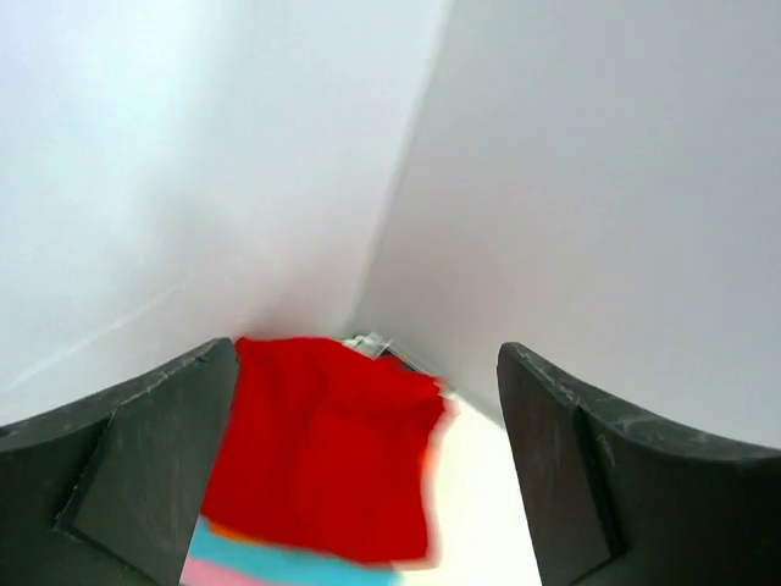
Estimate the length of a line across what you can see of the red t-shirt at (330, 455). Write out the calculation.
Actual size: about 18.5 cm
Endpoints: (311, 551), (352, 350)
Size in pixels = sqrt((352 - 311)^2 + (551 - 350)^2) = 205 px
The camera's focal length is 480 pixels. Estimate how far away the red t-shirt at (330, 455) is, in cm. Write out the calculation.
Distance from the camera = focal length * actual size / size in pixels = 480 * 18.5 / 205 = 43.3 cm
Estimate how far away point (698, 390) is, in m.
0.45
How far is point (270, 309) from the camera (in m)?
0.42
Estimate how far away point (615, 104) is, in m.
0.35
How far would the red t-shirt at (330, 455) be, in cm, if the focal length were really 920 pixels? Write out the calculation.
Distance from the camera = focal length * actual size / size in pixels = 920 * 18.5 / 205 = 83.0 cm
